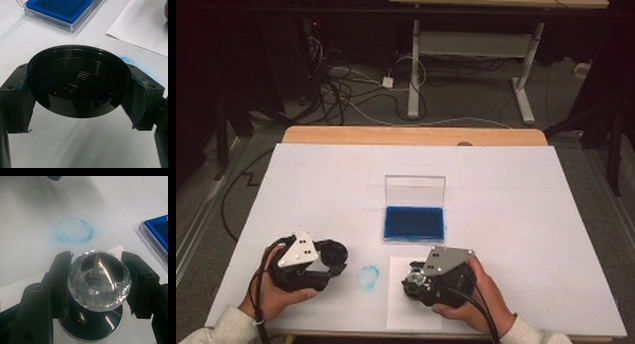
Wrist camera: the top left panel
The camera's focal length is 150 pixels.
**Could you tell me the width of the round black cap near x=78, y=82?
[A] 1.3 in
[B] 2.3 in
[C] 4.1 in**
B

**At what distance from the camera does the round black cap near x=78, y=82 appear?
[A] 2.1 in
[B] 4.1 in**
B

